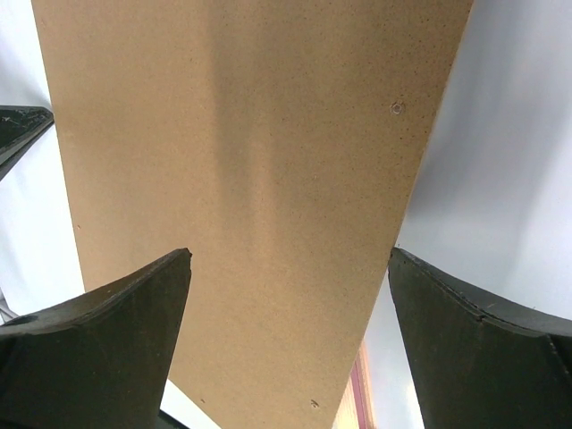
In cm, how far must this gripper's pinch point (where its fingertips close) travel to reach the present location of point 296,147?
5.0

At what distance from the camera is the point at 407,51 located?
123 mm

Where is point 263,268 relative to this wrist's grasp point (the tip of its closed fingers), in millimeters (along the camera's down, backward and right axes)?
(17, -58, -14)

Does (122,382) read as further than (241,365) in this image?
No

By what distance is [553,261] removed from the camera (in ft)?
0.47

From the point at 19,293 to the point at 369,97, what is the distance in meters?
0.61

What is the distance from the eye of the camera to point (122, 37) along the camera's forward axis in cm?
21.8

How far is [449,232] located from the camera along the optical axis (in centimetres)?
16.5

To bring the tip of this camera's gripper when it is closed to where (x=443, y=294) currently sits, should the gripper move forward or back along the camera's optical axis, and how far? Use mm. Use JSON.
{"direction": "back", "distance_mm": 57}

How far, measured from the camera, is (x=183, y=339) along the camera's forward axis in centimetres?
29.4

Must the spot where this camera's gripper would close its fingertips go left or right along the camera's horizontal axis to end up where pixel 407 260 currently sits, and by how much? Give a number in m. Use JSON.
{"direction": "right", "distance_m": 0.044}

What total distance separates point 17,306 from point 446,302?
0.67 metres

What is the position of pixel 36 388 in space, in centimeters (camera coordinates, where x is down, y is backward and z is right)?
(3.1, -6.1, -4.4)

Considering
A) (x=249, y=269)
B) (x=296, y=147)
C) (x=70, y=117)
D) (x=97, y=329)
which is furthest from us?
(x=70, y=117)

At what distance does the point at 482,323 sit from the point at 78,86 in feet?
0.99

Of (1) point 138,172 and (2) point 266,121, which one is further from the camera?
(1) point 138,172

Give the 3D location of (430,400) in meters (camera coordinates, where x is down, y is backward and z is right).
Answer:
(0.057, -0.103, 0.043)

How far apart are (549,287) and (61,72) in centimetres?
34.9

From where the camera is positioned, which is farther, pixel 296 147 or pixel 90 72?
pixel 90 72

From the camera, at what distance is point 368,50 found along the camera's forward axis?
131mm

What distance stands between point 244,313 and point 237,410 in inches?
4.23

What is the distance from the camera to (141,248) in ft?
0.94

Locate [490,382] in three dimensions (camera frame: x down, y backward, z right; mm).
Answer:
(36, -71, 42)

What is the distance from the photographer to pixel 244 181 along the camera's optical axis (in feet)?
0.64

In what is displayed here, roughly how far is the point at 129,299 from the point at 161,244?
0.599 ft

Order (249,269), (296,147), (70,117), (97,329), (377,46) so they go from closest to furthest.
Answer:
(97,329), (377,46), (296,147), (249,269), (70,117)

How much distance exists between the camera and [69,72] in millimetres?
267
